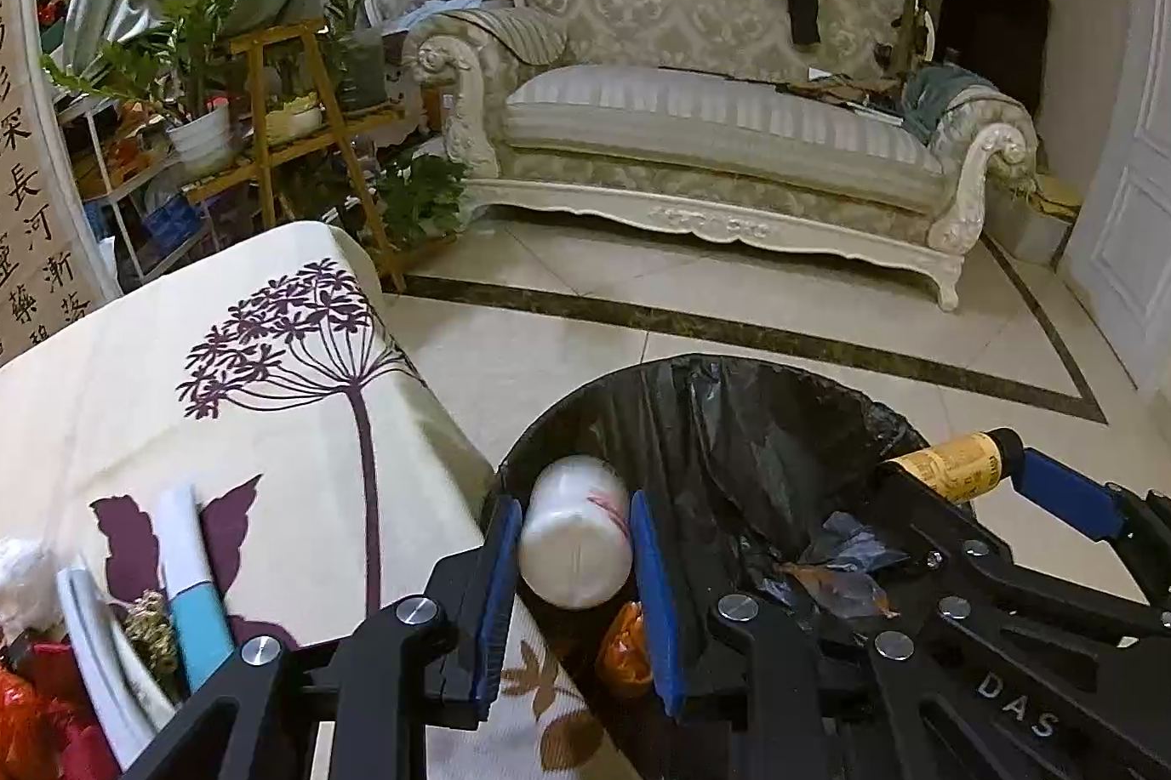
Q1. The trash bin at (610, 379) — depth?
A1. 0.324 m

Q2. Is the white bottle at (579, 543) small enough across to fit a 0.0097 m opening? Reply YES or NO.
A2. NO

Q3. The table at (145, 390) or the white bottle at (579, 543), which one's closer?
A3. the white bottle

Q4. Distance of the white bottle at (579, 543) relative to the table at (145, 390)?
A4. 0.246 m

